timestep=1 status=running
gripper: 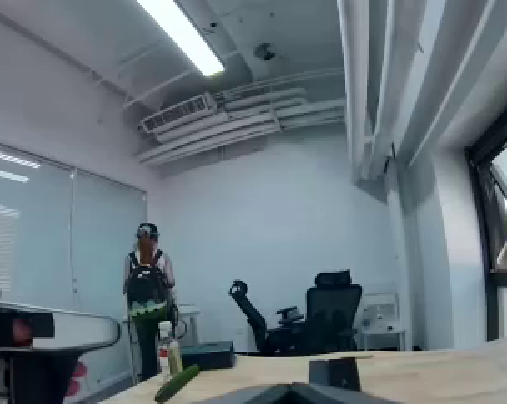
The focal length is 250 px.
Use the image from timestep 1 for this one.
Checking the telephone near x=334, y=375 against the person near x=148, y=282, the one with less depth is the telephone.
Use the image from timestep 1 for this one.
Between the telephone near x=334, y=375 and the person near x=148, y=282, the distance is 169cm.
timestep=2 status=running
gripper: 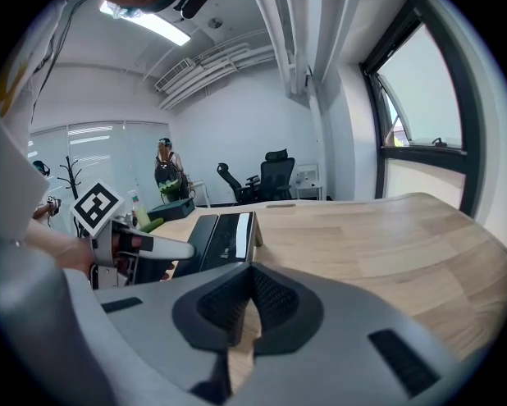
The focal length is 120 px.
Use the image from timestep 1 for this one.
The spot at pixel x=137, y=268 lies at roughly 186cm from the camera.
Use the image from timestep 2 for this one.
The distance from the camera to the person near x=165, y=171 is 138cm.
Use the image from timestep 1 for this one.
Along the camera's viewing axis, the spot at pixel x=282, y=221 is 283cm out.
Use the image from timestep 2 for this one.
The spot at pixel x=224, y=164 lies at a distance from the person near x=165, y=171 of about 96cm.
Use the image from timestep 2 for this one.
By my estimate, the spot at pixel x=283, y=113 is 181cm from the camera.
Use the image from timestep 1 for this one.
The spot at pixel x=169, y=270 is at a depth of 204cm.
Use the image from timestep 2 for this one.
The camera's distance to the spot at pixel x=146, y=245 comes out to 12cm.
